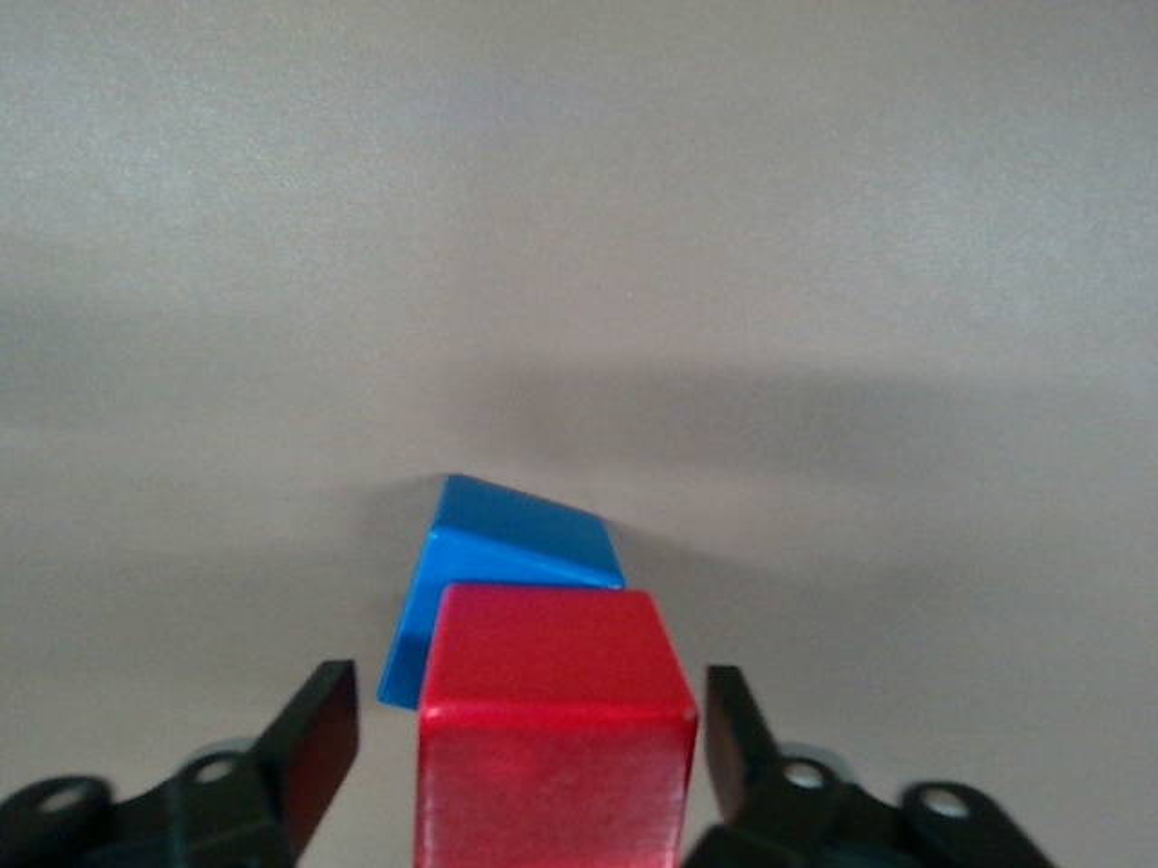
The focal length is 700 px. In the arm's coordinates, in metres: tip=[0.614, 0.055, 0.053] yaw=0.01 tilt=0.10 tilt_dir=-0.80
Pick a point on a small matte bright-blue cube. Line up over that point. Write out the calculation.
Small matte bright-blue cube: pixel (516, 528)
Going straight down, the gripper lands at: (537, 691)
Offset right in the image ≈ -0.005 m
Offset up in the image ≈ 0.031 m
Image right, in the arm's axes = (cos(yaw), sin(yaw)) = (cos(0.01), sin(0.01)) = (1.000, 0.010)
Image up, in the arm's axes = (-sin(yaw), cos(yaw)) = (-0.010, 1.000)
Move = offset right × image right + offset up × image up = -0.005 × (1.000, 0.010) + 0.031 × (-0.010, 1.000) = (-0.005, 0.031) m
Target = tip + move = (0.614, 0.055) + (-0.005, 0.031) = (0.609, 0.086) m
Distance to move = √((-0.005)² + 0.031²) = 0.031 m
Lined up to begin with (within 0.02 m)? 0.031 ≥ 0.02, so no
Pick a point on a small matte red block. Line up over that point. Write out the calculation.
Small matte red block: pixel (552, 726)
Going straight down, the gripper lands at: (537, 691)
Offset right in the image ≈ 0.002 m
Offset up in the image ≈ 0.016 m (measured in the arm's xy plane; from this camera angle, the point appears below the landing spot)
Image right, in the arm's axes = (cos(yaw), sin(yaw)) = (cos(0.01), sin(0.01)) = (1.000, 0.010)
Image up, in the arm's axes = (-sin(yaw), cos(yaw)) = (-0.010, 1.000)
Move = offset right × image right + offset up × image up = 0.002 × (1.000, 0.010) + 0.016 × (-0.010, 1.000) = (0.002, 0.016) m
Target = tip + move = (0.614, 0.055) + (0.002, 0.016) = (0.616, 0.071) m
Distance to move = √(0.002² + 0.016²) = 0.016 m
Lined up to begin with (within 0.02 m)? 0.016 < 0.02, so yes
